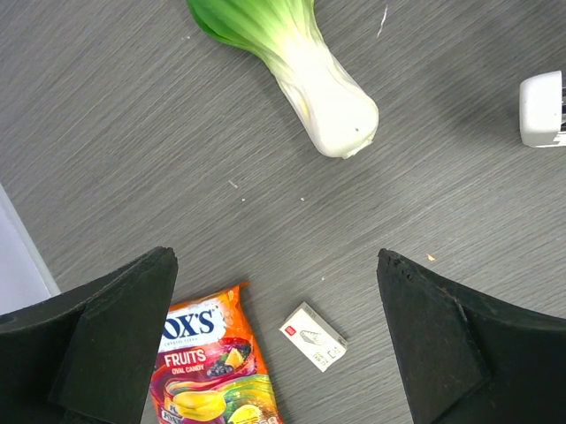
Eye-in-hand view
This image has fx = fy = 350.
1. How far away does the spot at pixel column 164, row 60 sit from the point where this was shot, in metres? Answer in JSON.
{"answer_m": 0.331}
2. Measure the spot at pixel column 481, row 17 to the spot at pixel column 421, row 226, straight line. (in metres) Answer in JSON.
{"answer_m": 0.166}
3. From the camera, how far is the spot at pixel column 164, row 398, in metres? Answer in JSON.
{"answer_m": 0.328}
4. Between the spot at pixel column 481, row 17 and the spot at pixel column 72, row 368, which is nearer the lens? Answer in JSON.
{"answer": "spot at pixel column 72, row 368"}
